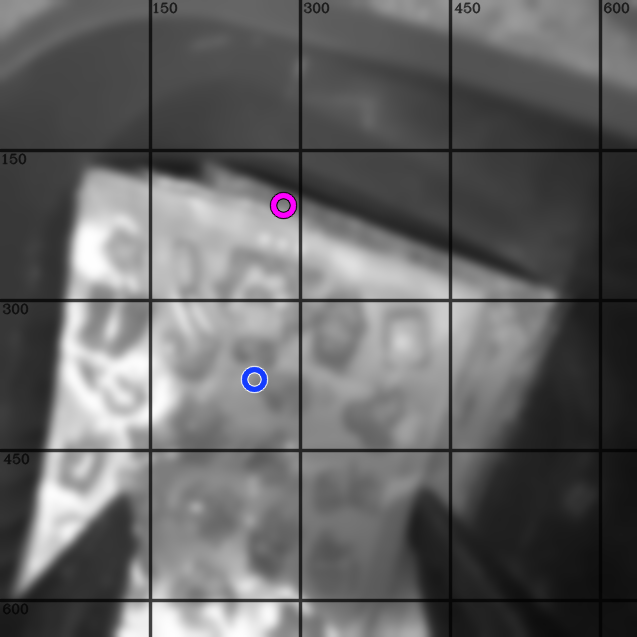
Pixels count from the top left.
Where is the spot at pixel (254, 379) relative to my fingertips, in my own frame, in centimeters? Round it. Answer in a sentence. Head 1 cm left, 3 cm up and 1 cm forward.
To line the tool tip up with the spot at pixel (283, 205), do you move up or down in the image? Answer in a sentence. It's up.
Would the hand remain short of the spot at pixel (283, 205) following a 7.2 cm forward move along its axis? No
